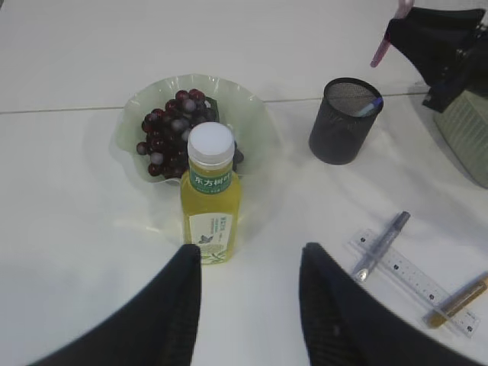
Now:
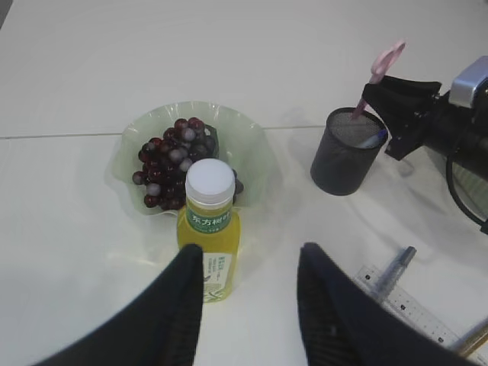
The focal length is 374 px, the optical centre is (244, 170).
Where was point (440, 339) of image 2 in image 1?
[431, 296]
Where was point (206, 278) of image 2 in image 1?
[208, 239]
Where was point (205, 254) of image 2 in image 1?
[207, 214]
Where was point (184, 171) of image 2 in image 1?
[186, 140]
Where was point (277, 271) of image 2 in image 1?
[276, 235]
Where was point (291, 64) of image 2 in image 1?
[290, 38]
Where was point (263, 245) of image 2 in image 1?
[263, 212]
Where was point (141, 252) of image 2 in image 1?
[146, 219]
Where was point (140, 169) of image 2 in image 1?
[144, 140]
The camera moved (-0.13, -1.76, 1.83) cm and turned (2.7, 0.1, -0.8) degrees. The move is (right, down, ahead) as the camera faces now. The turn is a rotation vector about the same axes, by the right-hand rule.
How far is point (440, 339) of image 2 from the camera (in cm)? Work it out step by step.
Same point in image 1: (431, 296)
Lens distortion: small
Without the rotation = (431, 296) rotated by (-2.7, -0.1, 0.8) degrees = (432, 318)
Parallax in y = 318 - 339 = -21 px
Pixels from centre = 318 - 170 = 148 px
Depth = (focal length · move down - pixels from centre · move ahead) / parallax = (374 · (-1.76) - 148 · 1.83) / (-21) = (-658.24 - 270.84) / (-21) = -929.08 / (-21) = 44.2 cm
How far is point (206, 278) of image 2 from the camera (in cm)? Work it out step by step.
Same point in image 1: (208, 239)
Lens distortion: small
Without the rotation = (208, 239) rotated by (-2.7, -0.1, 0.8) degrees = (206, 257)
Parallax in y = 257 - 278 = -21 px
Pixels from centre = 257 - 170 = 87 px
Depth = (focal length · move down - pixels from centre · move ahead) / parallax = (374 · (-1.76) - 87 · 1.83) / (-21) = (-658.24 - 159.21) / (-21) = -817.45 / (-21) = 38.9 cm
